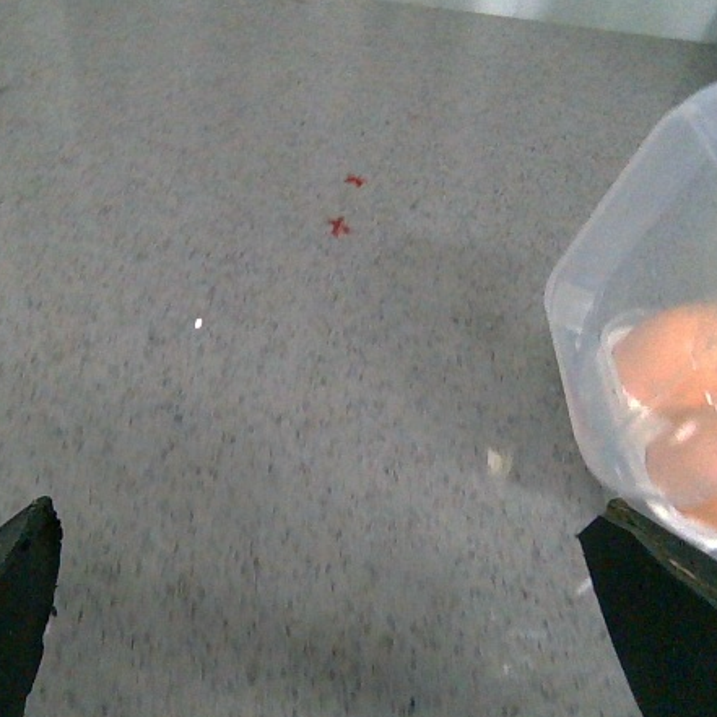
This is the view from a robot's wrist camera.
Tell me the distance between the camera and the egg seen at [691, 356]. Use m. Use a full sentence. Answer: By my estimate, the egg seen at [691, 356] is 0.220 meters from the camera.
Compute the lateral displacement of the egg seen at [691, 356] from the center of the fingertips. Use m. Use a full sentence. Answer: Lining my fingers up with the egg seen at [691, 356] takes a sideways move of 0.137 meters right.
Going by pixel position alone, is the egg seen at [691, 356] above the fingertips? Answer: Yes.
